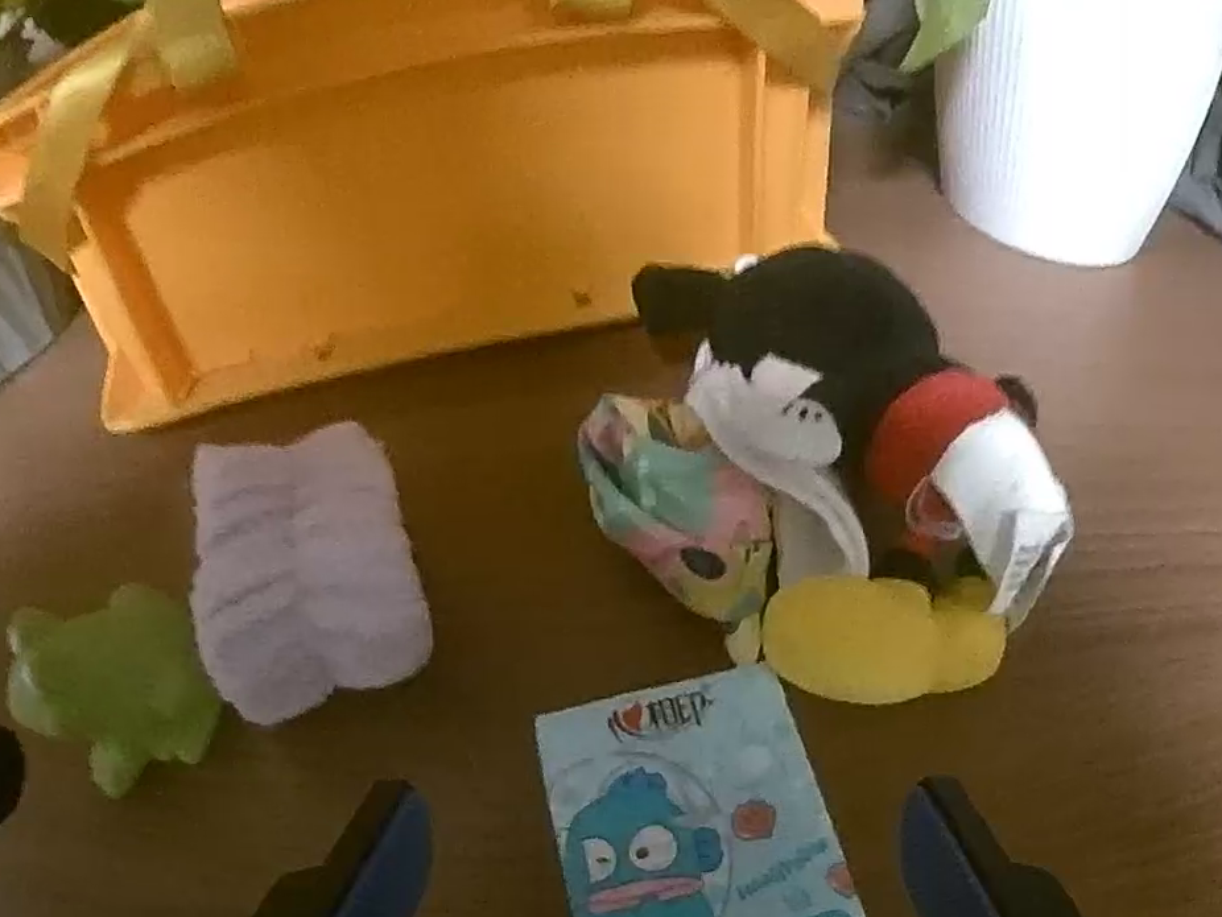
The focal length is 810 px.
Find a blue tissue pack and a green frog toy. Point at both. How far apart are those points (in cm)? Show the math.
Blue tissue pack: at (711, 878), depth ≈ 13.8 cm
Green frog toy: at (114, 666), depth ≈ 16.8 cm
Offset in the image plane ≈ 14.9 cm
Depth offset = 16.8 − 13.8 = 3.0 cm
Distance = √(offset in the image plane² + depth offset²) = √(14.9² + 3.0²) = 15.2 cm
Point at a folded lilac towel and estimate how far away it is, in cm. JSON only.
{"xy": [309, 574], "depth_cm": 17.2}
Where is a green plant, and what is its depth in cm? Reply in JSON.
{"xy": [1074, 86], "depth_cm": 24.5}
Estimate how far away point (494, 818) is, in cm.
17.6
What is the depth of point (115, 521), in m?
0.241
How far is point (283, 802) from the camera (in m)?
0.178
